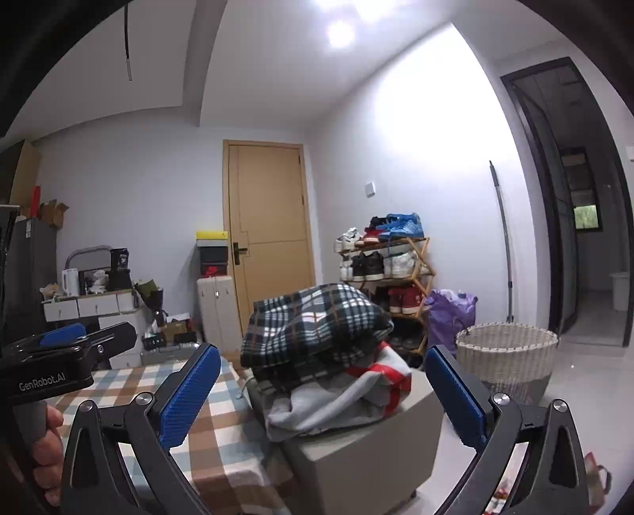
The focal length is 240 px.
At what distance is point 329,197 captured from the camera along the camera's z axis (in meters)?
2.349

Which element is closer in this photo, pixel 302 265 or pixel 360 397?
pixel 360 397

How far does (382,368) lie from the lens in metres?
0.331

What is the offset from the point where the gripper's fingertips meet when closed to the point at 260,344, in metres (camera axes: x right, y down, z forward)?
(-0.096, 0.068, 0.214)

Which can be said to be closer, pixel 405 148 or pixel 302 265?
pixel 405 148

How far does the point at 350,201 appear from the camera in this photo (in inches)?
81.15

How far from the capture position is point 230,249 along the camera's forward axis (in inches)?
85.86

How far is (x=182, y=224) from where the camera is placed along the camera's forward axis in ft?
6.336

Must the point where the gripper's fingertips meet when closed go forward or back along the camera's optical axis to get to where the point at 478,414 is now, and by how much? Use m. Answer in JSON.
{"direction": "back", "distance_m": 0.065}

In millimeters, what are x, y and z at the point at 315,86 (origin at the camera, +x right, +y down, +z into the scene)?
(-85, -1656, 1703)

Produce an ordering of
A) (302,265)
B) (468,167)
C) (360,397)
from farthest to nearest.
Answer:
(302,265)
(468,167)
(360,397)

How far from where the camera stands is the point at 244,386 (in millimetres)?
569

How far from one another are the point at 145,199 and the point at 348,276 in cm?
192.2

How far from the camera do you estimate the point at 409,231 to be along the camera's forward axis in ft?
4.302

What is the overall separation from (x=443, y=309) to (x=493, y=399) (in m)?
1.104

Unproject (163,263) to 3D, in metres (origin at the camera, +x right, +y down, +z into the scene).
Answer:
(-1.430, -0.093, 1.837)

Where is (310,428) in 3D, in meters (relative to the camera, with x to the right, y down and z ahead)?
(-0.020, 0.221, 0.302)

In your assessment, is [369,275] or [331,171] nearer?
[369,275]

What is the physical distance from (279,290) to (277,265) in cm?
25.6

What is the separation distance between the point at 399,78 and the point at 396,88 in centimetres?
8.8

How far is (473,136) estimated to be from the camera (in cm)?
97.6

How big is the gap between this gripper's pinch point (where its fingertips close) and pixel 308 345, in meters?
0.219

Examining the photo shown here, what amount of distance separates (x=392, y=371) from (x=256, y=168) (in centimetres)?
246.5

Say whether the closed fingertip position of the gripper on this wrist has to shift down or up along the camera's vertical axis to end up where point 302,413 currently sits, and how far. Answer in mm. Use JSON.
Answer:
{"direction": "down", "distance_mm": 162}

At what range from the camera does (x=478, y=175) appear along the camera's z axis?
102.1cm

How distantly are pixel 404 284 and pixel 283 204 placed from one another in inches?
63.58

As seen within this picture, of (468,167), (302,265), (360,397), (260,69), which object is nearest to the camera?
(360,397)
